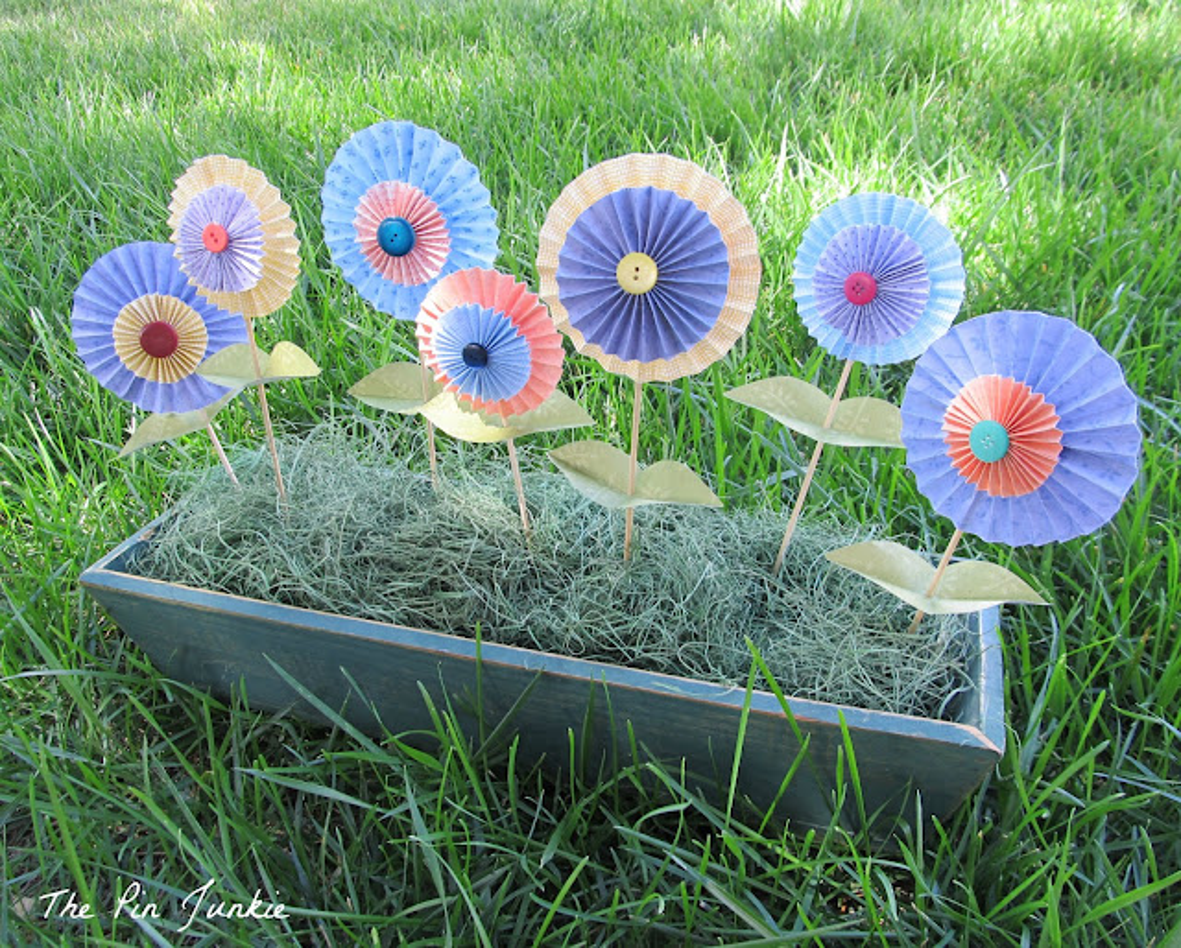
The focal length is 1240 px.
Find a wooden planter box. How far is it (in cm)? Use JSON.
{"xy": [569, 701], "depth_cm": 56.6}
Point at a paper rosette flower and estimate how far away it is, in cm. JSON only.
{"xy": [1021, 428], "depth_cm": 49.3}
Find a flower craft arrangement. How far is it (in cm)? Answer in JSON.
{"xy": [641, 321], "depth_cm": 52.1}
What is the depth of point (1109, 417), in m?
0.482
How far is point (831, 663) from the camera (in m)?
0.566
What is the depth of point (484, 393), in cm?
55.1
